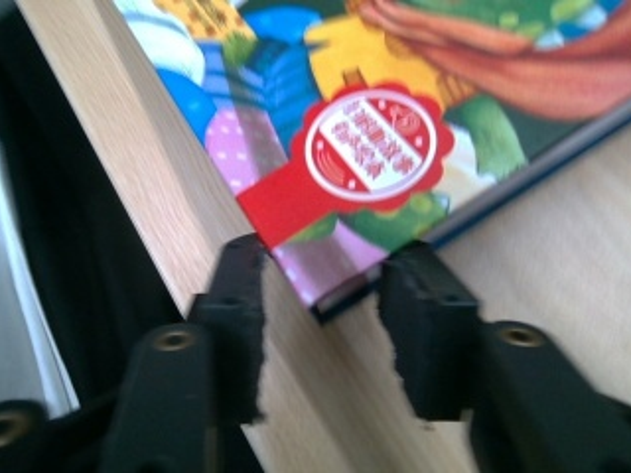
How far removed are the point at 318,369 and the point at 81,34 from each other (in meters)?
0.17

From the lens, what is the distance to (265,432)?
11.4 centimetres

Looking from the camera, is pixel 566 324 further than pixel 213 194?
No

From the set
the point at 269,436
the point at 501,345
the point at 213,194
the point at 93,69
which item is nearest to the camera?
the point at 501,345

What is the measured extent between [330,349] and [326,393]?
0.01 metres

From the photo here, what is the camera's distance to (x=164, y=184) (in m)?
0.14

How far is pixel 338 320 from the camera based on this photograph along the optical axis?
0.400ft

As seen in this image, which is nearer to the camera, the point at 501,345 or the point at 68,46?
the point at 501,345

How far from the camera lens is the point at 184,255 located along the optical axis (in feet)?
0.44

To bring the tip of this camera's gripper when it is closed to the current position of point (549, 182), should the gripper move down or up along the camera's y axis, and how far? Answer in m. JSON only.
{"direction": "up", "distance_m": 0.022}

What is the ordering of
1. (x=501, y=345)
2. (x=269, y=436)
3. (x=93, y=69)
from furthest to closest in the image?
(x=93, y=69) > (x=269, y=436) > (x=501, y=345)

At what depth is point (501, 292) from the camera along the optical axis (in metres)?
0.12

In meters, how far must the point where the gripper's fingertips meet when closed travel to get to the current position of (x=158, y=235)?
0.06

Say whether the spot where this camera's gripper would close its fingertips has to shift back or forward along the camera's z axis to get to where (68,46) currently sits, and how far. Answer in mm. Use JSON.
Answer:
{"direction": "forward", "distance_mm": 58}

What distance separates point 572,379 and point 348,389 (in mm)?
67

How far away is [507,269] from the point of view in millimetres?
123

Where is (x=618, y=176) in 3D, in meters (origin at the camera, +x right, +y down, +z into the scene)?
(0.087, -0.017, 0.128)

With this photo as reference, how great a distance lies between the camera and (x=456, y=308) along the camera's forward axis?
0.07 meters

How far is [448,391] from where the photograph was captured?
73 mm

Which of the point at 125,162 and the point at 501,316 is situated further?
the point at 125,162

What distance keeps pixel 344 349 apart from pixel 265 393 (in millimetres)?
25

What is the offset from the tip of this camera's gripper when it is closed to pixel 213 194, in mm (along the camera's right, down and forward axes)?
(-35, -20, 27)

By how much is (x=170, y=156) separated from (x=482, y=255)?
10.6 centimetres

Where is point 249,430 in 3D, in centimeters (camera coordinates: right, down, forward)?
(-1.8, 5.2, 11.4)

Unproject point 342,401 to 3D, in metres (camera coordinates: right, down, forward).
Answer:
(0.007, 0.044, 0.115)

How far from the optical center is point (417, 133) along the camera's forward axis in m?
0.09

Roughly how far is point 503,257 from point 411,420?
0.171 ft
